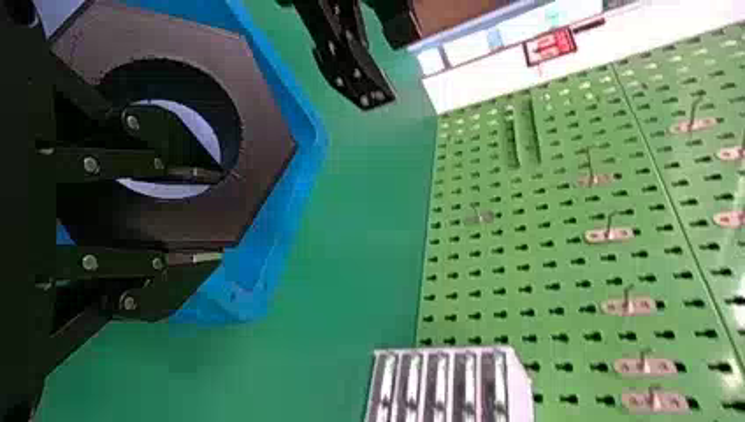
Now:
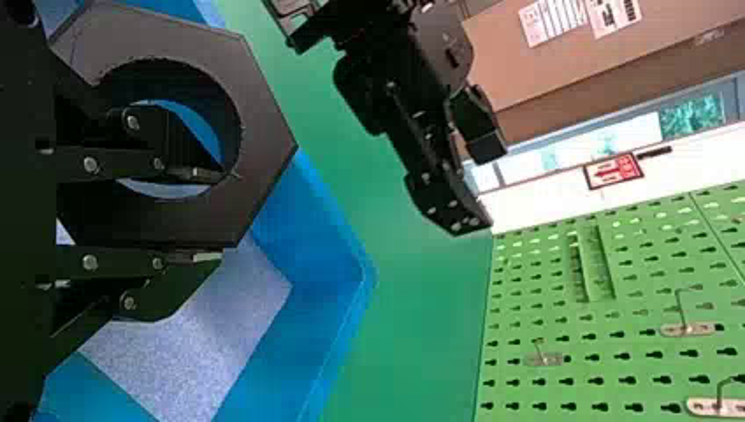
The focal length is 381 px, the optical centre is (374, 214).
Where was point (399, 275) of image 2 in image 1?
[350, 149]
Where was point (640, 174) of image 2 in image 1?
[574, 48]
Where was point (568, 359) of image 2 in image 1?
[499, 215]
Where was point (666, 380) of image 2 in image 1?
[573, 221]
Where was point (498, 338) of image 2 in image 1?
[441, 205]
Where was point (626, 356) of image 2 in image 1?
[545, 206]
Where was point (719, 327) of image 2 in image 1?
[617, 176]
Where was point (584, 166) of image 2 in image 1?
[524, 43]
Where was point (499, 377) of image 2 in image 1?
[443, 236]
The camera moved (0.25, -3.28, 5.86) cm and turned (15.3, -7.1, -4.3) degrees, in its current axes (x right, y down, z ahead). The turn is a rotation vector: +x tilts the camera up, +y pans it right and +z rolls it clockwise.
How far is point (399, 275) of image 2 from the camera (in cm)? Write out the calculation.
Match in image 1: (350, 149)
Lens distortion: small
With the camera's turn undone = (350, 149) rotated by (-15.3, 7.1, 4.3) degrees = (399, 252)
Parallax in y = 252 − 275 = -23 px
Pixels from centre = 252 − 214 = 38 px
Depth = (focal length × move down − pixels from centre × move ahead) ÷ parallax = (381 × (-3.28) − 38 × 5.86) ÷ (-23) = (-1249.68 − 222.68) ÷ (-23) = -1472.36 ÷ (-23) = 64.0 cm
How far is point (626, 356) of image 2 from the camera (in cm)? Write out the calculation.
Match in image 1: (545, 206)
Lens distortion: small
With the camera's turn undone = (545, 206) rotated by (-15.3, 7.1, 4.3) degrees = (609, 329)
Parallax in y = 329 − 356 = -27 px
Pixels from centre = 329 − 214 = 115 px
Depth = (focal length × move down − pixels from centre × move ahead) ÷ parallax = (381 × (-3.28) − 115 × 5.86) ÷ (-27) = (-1249.68 − 673.9) ÷ (-27) = -1923.58 ÷ (-27) = 71.2 cm
